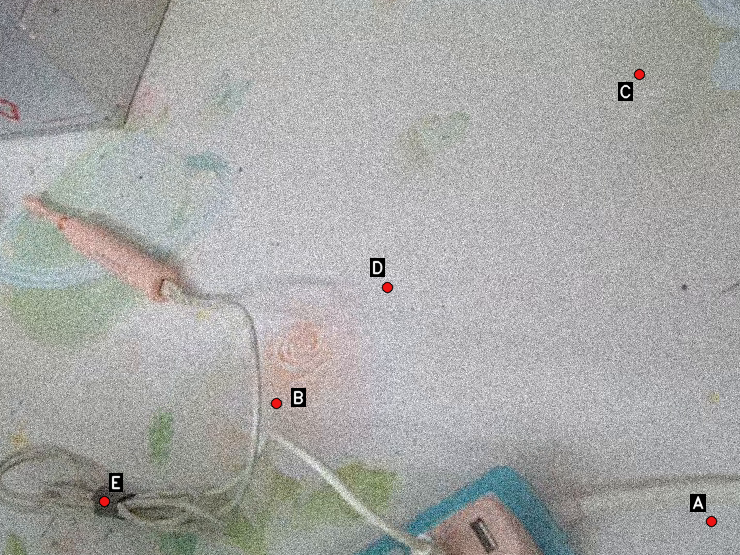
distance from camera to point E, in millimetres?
About 415 mm

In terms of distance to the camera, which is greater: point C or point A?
Point C

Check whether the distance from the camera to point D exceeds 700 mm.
No

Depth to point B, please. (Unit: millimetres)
About 429 mm

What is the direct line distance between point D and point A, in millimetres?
About 192 mm

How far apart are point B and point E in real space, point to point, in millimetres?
About 125 mm

